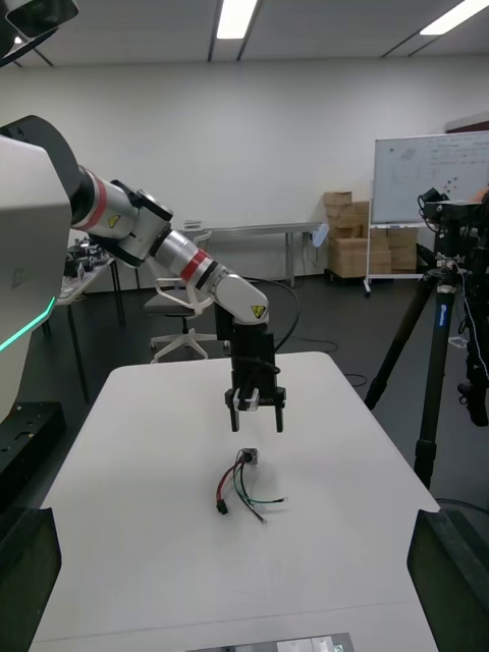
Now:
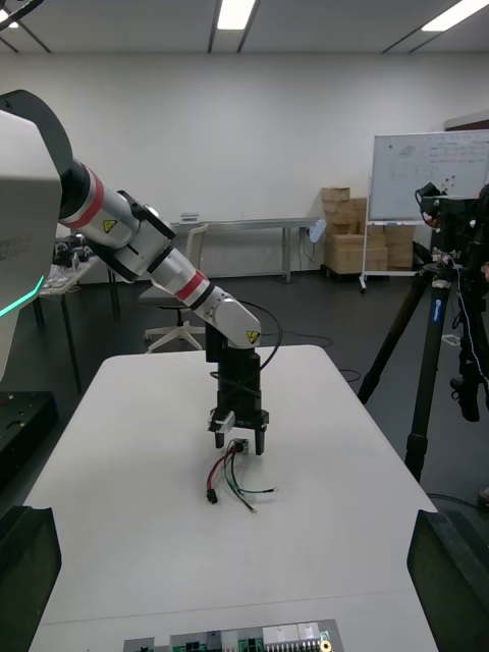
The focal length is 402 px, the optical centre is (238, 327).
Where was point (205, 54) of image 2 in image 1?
[205, 63]
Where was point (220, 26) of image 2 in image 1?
[219, 36]
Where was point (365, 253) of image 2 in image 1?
[368, 256]
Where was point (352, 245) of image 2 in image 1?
[356, 248]
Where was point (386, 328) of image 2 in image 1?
[392, 331]
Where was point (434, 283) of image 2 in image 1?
[439, 289]
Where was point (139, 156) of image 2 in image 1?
[141, 165]
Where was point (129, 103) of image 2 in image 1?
[131, 113]
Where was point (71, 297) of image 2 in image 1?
[77, 307]
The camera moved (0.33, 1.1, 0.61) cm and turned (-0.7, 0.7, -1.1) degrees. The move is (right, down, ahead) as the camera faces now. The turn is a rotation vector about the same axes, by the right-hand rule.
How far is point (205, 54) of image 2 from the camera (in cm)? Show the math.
Same point in image 1: (205, 63)
Lens distortion: small
Without the rotation = (205, 63) rotated by (0.7, -0.7, 1.1) degrees = (205, 55)
Parallax in y = 55 - 54 = 1 px, too small to triangulate
Estimated depth: about 454.3 cm
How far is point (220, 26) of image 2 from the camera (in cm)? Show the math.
Same point in image 1: (219, 36)
Lens distortion: small
Without the rotation = (219, 36) rotated by (0.7, -0.7, 1.1) degrees = (220, 28)
Parallax in y = 28 - 26 = 2 px, too small to triangulate
Estimated depth: about 388.7 cm
